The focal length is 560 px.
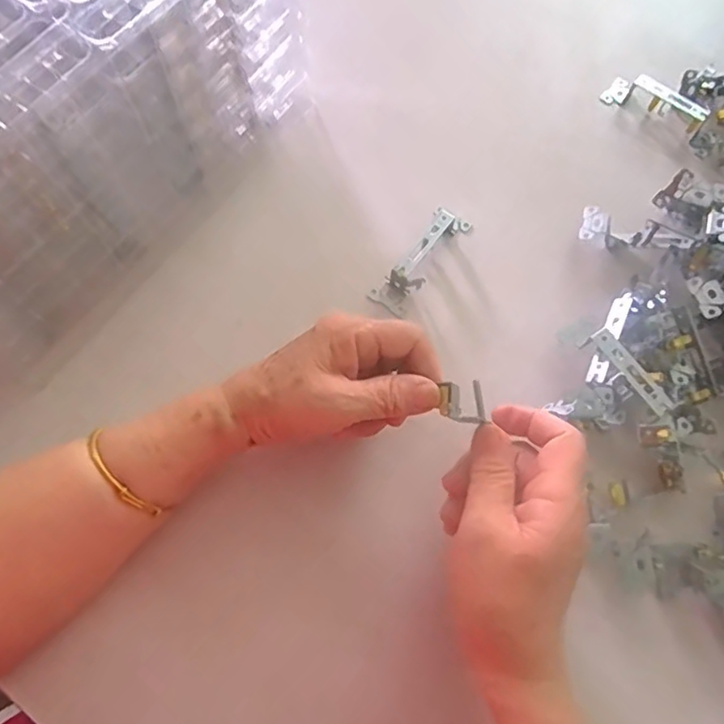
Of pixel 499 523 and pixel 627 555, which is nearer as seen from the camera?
pixel 499 523

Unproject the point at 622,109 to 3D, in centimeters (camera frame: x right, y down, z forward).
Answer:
(23.8, -23.1, 51.7)

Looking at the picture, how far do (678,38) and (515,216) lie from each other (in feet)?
0.91

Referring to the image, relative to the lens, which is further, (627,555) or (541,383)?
(541,383)

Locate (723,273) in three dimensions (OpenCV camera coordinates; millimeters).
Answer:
(266, -65, 415)

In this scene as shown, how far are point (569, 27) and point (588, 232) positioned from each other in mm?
264

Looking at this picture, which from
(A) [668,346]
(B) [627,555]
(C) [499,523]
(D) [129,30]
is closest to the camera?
(C) [499,523]

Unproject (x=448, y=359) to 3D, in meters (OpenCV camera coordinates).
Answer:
(0.064, -0.002, 0.420)

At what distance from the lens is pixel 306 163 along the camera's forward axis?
48.5 centimetres

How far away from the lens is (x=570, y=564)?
0.28m

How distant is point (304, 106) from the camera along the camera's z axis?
0.51m

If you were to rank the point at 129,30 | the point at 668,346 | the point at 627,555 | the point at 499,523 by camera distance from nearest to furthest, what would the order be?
the point at 499,523 < the point at 129,30 < the point at 627,555 < the point at 668,346

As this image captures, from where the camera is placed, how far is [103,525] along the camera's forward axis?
0.32m

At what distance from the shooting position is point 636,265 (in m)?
0.45

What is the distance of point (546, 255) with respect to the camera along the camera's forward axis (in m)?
0.46

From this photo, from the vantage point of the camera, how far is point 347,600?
14.26 inches

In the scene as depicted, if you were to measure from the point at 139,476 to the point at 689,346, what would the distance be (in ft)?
1.22

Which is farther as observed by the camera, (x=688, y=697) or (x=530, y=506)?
(x=688, y=697)

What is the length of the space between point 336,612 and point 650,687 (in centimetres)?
19.6

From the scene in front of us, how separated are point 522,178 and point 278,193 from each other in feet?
0.69

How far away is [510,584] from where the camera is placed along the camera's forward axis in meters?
0.28

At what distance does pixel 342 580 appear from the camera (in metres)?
0.37

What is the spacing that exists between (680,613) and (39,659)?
39.4cm
